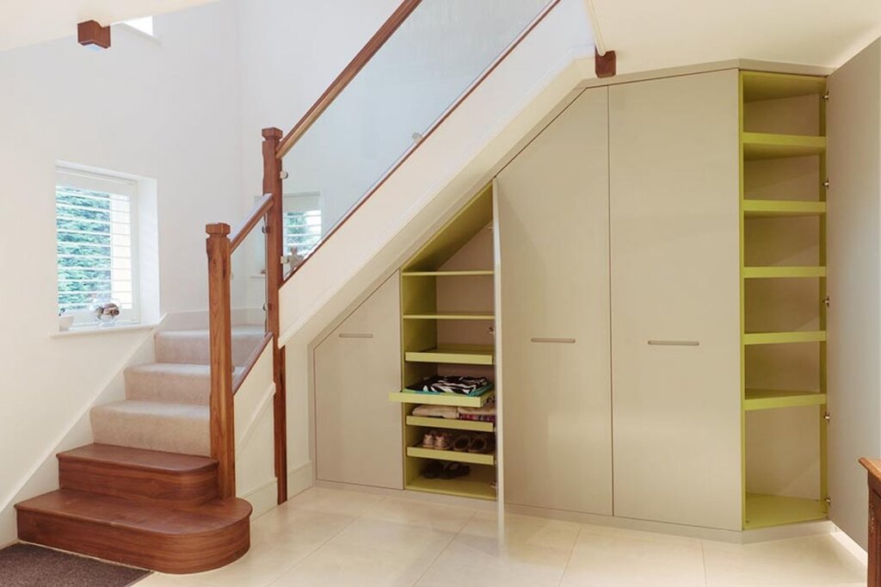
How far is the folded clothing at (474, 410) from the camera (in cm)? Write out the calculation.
Endpoints: (457, 409), (495, 409)
Real span ≈ 22.4 cm
Span in the image = 495 - 457 = 38 px
Focal length ≈ 540 px
Distance from the camera = focal length * real span / span in the image = 540 * 22.4 / 38 = 318.3 cm
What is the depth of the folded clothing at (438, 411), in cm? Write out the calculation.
Endpoints: (412, 410), (458, 413)
Real span ≈ 28.0 cm
Span in the image = sqrt((458 - 412)^2 + (413 - 410)^2) = 46 px
Distance from the camera = focal length * real span / span in the image = 540 * 28.0 / 46 = 328.7 cm
